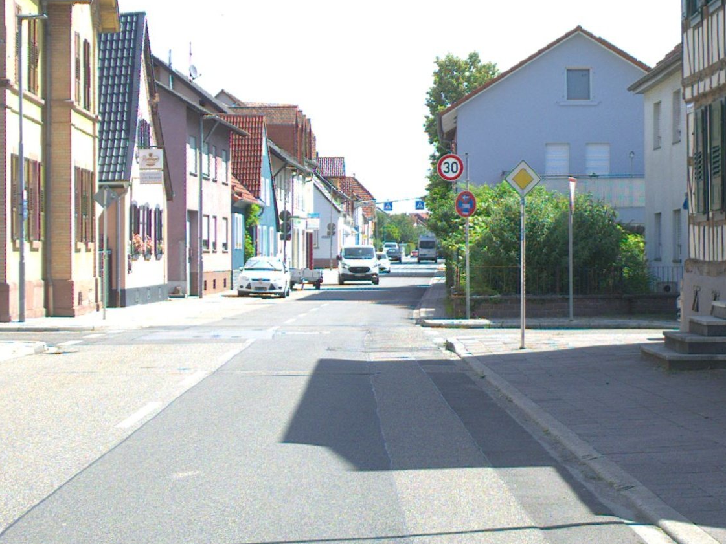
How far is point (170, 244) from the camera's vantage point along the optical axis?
2675 inches

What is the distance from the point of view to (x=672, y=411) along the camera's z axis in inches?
790

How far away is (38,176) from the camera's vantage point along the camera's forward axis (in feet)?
161

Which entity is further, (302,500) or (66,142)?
(66,142)

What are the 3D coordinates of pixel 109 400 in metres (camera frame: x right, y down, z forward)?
(-2.59, 1.30, 22.70)

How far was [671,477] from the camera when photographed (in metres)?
14.6

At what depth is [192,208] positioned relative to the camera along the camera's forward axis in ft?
257

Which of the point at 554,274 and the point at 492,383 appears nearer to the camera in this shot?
the point at 492,383

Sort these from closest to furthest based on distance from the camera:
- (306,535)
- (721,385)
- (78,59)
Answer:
(306,535) < (721,385) < (78,59)

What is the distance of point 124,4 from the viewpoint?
58.6 meters

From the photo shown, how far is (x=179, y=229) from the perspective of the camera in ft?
230

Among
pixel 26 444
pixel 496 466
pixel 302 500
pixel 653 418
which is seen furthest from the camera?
pixel 653 418

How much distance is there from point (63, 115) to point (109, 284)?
5.72 m

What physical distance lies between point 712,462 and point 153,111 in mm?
50759

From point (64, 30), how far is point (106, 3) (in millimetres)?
1280

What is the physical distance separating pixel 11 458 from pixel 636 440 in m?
4.90

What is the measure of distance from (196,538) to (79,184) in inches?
1649

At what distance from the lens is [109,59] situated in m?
56.7

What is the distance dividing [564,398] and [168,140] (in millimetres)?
47403

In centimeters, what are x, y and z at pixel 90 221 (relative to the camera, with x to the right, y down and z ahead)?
(-648, -120, 5290)

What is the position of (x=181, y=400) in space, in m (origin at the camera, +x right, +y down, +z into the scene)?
(-1.84, 1.30, 22.59)

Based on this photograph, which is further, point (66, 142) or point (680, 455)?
point (66, 142)

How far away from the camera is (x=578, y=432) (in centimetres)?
1836
